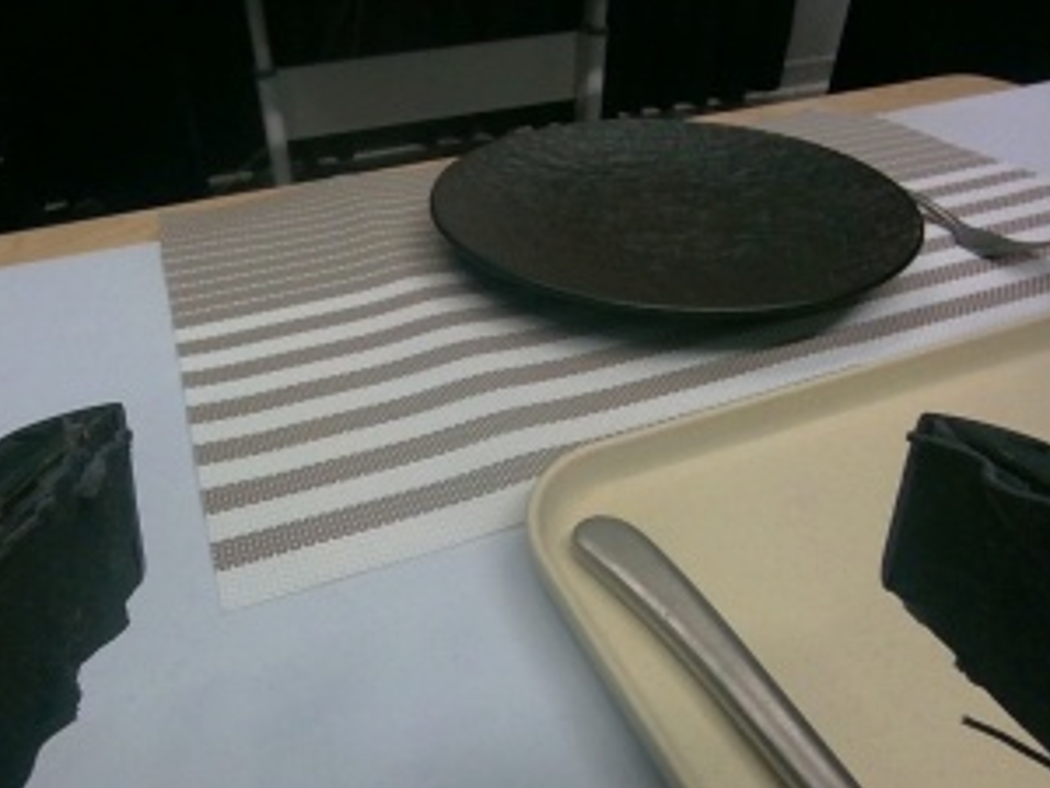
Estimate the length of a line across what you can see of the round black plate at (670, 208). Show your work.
Actual size: about 20.2 cm
Edges: (432, 218), (922, 218)
Size in pixels = 922 - 432 = 490 px
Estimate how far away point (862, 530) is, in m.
0.20
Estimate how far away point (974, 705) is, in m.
0.16
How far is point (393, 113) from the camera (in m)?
1.72
